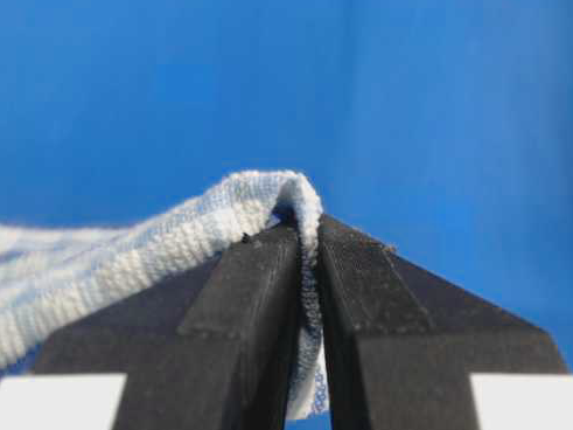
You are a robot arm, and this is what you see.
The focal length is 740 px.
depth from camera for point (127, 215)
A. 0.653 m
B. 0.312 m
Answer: B
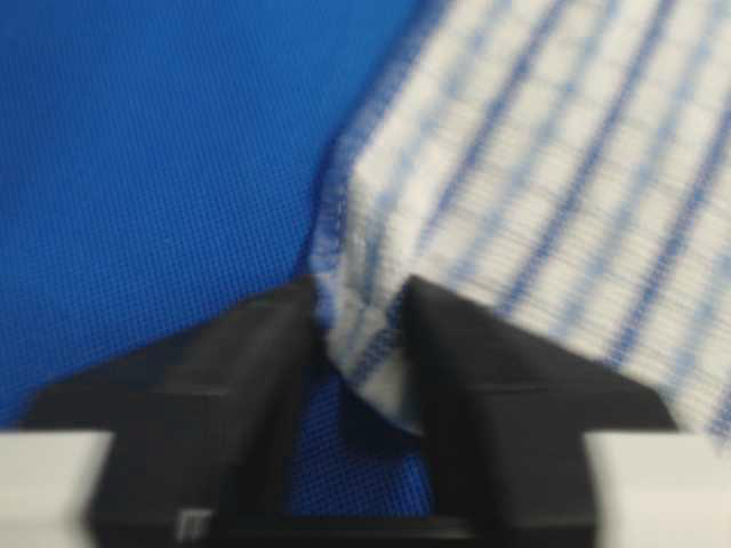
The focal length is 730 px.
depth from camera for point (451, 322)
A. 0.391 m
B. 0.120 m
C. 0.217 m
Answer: B
